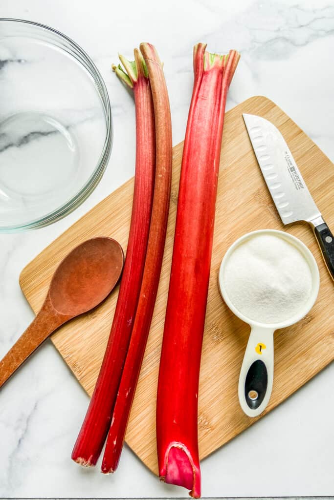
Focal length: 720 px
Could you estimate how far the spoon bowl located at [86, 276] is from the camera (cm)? The depth of the spoon bowl located at [86, 276] is 73.6 centimeters.
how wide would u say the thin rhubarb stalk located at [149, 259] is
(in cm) The thin rhubarb stalk located at [149, 259] has a width of 1.5 centimeters.
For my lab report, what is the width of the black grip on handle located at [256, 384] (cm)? The width of the black grip on handle located at [256, 384] is 2.1 centimeters.
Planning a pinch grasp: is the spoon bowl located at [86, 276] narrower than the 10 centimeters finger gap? Yep
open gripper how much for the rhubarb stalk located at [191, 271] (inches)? To grasp the rhubarb stalk located at [191, 271], the gripper must open about 1.4 inches.
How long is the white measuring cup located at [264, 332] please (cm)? Along its longest axis, the white measuring cup located at [264, 332] measures 17.9 centimeters.
